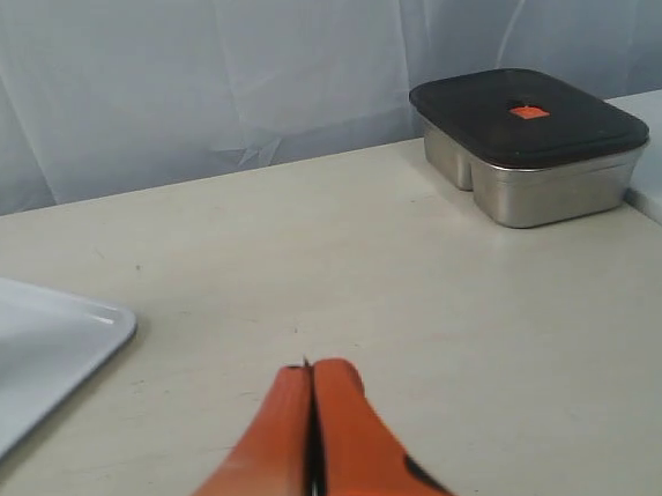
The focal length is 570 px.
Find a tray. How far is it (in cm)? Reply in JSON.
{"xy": [43, 340], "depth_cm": 44.5}
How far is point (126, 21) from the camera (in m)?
0.620
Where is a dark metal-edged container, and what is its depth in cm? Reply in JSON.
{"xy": [544, 153], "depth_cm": 47.0}
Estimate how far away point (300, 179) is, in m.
0.643
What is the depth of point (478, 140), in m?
0.503
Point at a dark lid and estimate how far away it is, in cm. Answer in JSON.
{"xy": [518, 118], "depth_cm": 53.0}
